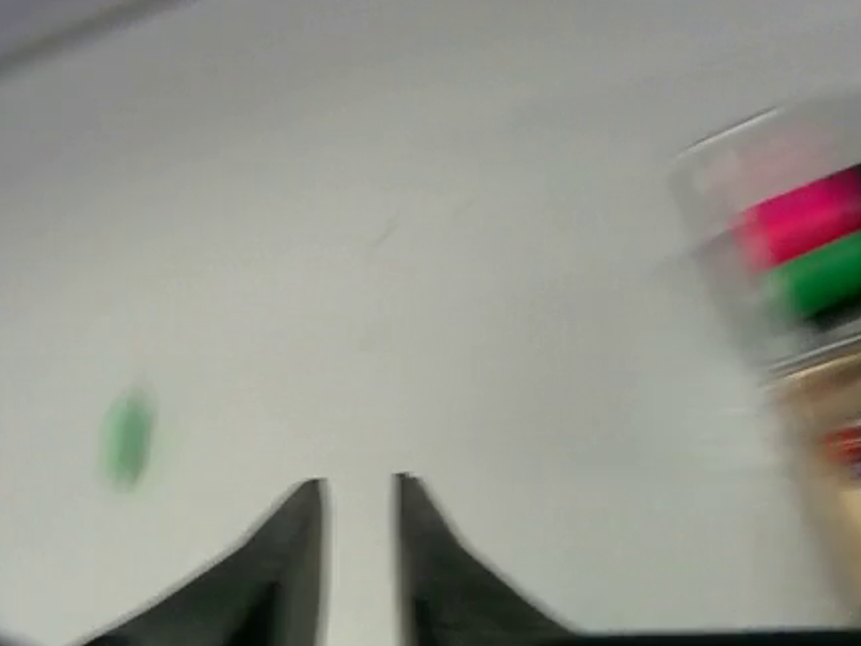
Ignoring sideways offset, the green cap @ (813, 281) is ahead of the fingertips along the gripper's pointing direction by 118 millimetres.
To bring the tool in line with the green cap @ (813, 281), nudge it right.
